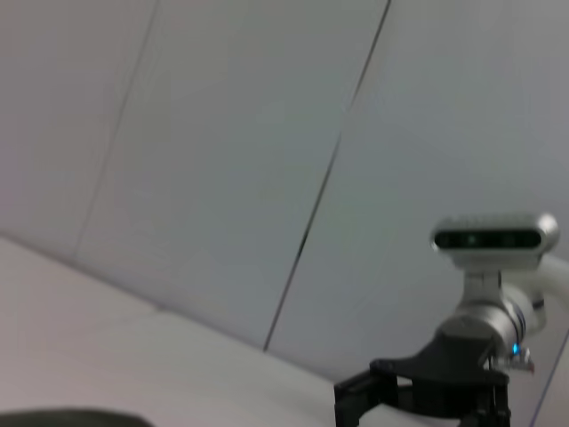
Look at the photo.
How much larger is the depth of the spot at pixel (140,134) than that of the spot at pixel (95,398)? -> The depth gap between the spot at pixel (95,398) and the farther spot at pixel (140,134) is 41 centimetres.
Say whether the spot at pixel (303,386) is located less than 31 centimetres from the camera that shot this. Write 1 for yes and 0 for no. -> 0
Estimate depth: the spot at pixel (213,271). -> The camera sees the spot at pixel (213,271) at a depth of 89 centimetres.
